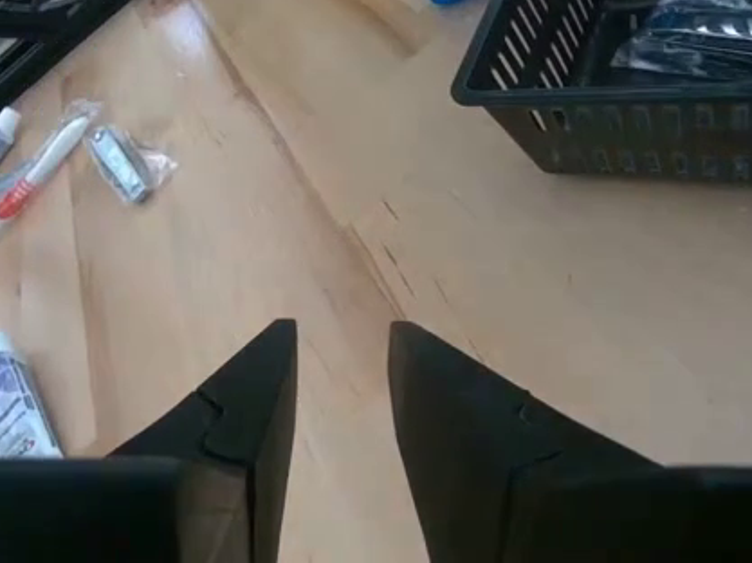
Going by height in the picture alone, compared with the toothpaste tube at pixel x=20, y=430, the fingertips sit higher.
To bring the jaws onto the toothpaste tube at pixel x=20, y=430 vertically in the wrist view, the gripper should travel 117 mm down.
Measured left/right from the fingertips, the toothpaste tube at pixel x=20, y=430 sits 136 mm to the left.
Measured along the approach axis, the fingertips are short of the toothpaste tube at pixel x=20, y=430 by 122 mm.
